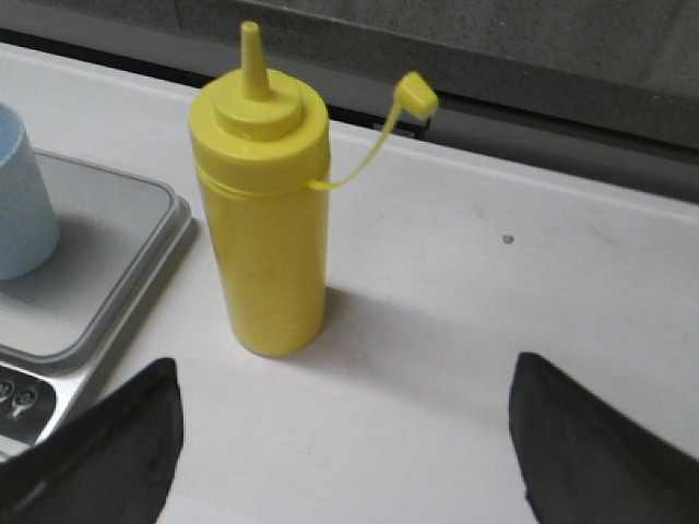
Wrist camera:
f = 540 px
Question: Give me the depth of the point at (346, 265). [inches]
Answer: 15.3in.

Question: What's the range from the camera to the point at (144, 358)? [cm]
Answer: 32.9cm.

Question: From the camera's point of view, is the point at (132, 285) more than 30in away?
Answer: No.

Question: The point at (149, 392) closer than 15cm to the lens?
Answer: Yes.

